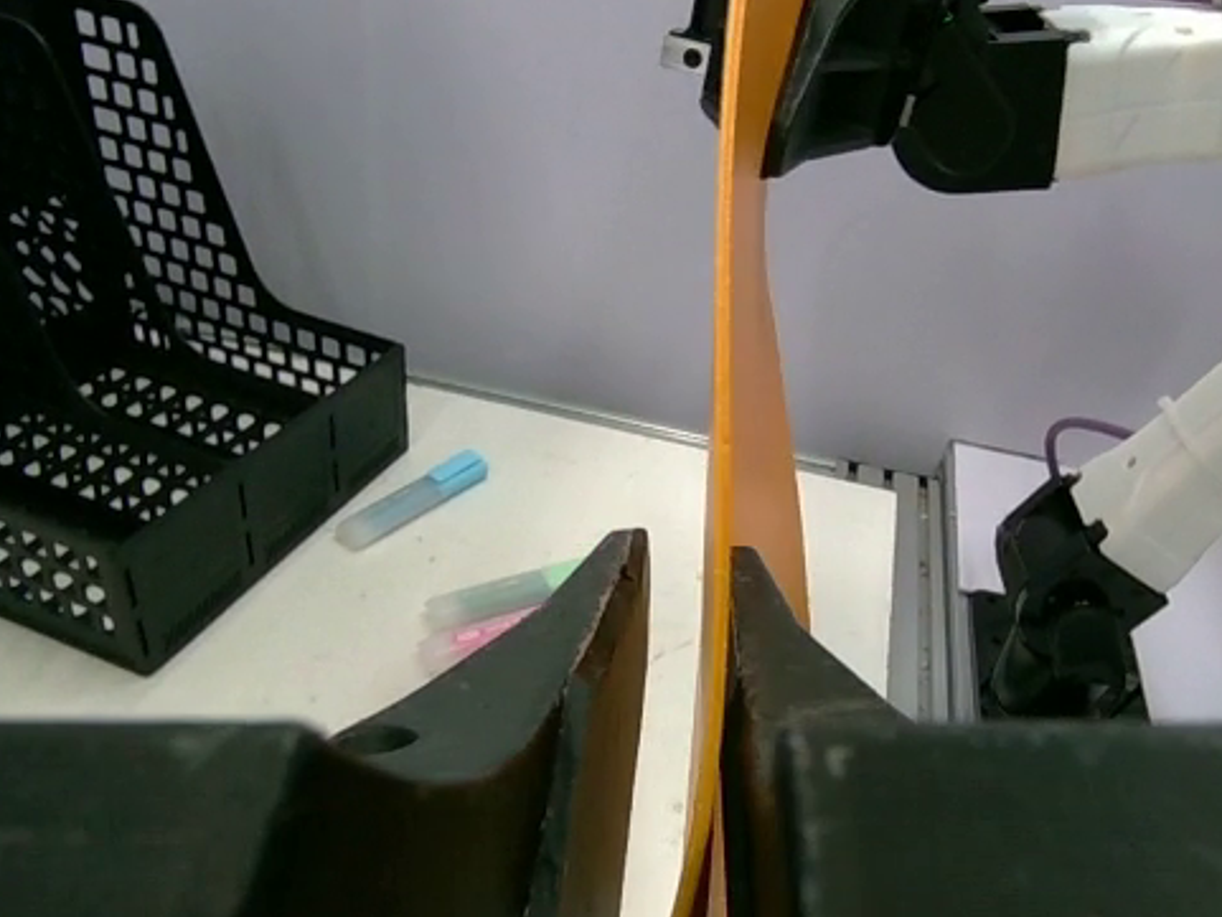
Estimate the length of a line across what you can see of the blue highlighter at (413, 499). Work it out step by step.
Physical span ≈ 11.6 cm
Endpoints: (338, 543), (483, 459)
Span in the image = √((483 − 338)² + (543 − 459)²) = 168 px
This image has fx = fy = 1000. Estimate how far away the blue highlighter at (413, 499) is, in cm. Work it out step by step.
Distance = focal length × physical span ÷ span in the image = 1000 × 11.6 ÷ 168 = 69.0 cm
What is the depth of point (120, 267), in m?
0.73
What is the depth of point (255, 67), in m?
0.76
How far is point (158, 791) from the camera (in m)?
0.03
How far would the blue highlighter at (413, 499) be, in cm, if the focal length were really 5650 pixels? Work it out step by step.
Distance = focal length × physical span ÷ span in the image = 5650 × 11.6 ÷ 168 = 390.1 cm
